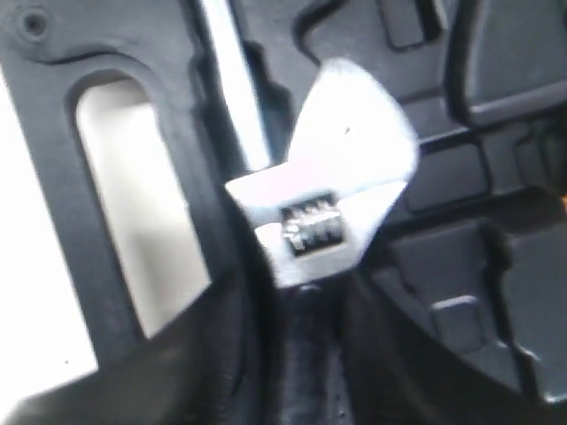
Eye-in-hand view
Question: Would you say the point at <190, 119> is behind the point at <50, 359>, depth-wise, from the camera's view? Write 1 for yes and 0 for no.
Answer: 0

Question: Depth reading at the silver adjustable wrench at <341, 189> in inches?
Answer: Seen from the camera, the silver adjustable wrench at <341, 189> lies at a depth of 4.2 inches.

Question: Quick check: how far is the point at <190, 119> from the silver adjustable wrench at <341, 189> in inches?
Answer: The distance separating the point at <190, 119> and the silver adjustable wrench at <341, 189> is roughly 1.8 inches.

